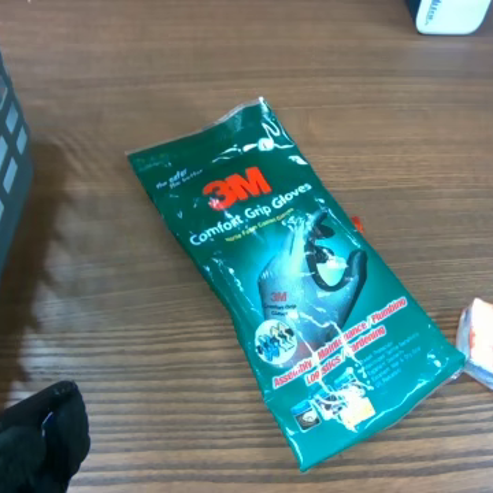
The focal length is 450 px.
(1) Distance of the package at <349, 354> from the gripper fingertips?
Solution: 22.5cm
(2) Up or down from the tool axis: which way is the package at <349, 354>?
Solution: down
